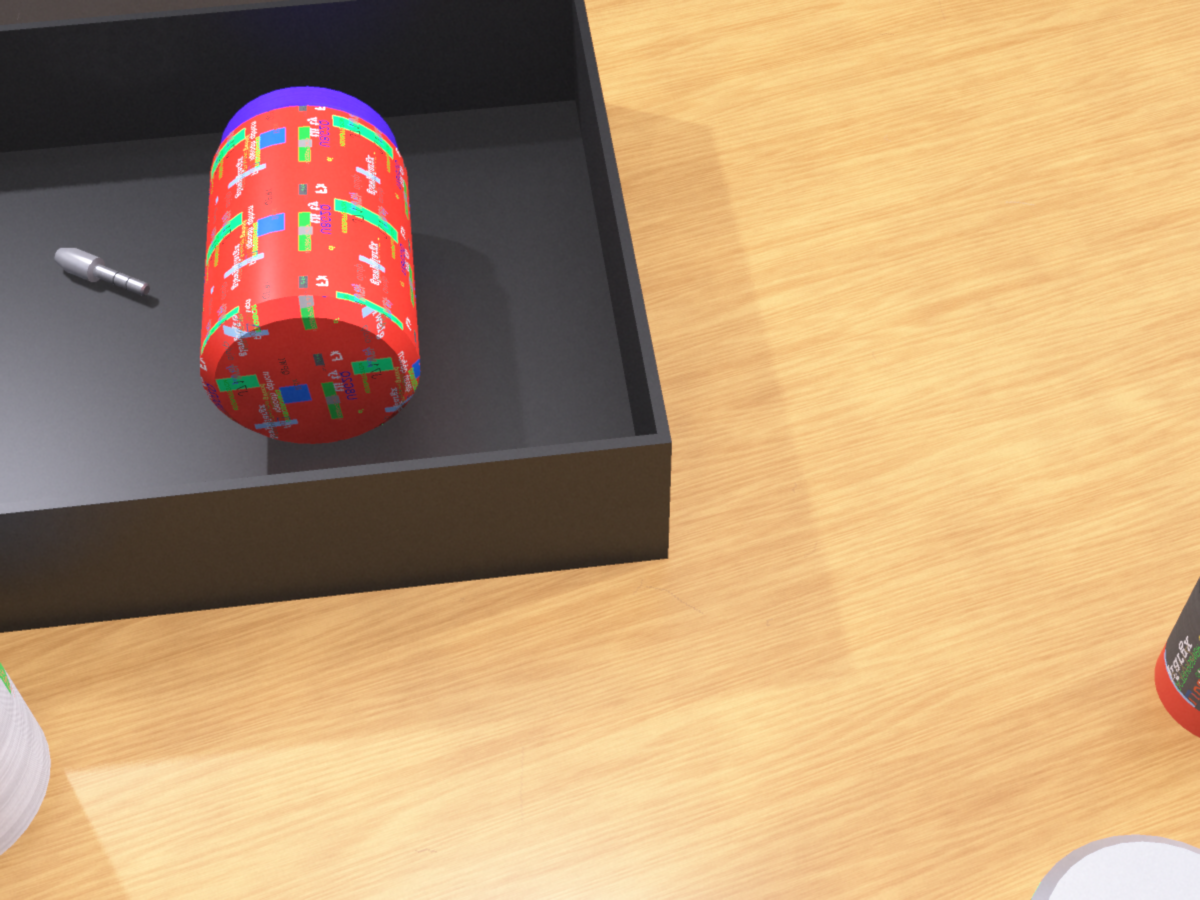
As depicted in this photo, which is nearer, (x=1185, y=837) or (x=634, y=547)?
(x=1185, y=837)

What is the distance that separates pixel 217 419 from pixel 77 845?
0.20 metres

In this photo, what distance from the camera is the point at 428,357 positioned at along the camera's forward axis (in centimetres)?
69.0

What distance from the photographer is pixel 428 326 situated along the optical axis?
70.2 centimetres

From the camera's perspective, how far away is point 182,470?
2.136 feet

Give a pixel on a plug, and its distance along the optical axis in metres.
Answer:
[96,270], 0.717 metres

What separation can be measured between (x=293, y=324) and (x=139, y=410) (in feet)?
0.39

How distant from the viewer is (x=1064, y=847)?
0.54 meters

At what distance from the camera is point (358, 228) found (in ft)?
2.06

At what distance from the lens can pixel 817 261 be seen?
0.73 metres

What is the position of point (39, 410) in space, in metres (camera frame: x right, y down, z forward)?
(-0.248, -0.017, 0.674)

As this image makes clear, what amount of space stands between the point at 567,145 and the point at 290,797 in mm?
373

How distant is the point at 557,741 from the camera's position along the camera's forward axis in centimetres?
57.0

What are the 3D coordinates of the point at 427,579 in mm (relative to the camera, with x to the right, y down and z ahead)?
(-69, 52, 612)

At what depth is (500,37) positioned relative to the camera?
768 mm

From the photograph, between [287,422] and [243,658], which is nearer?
[243,658]

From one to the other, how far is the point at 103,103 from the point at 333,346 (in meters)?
0.26
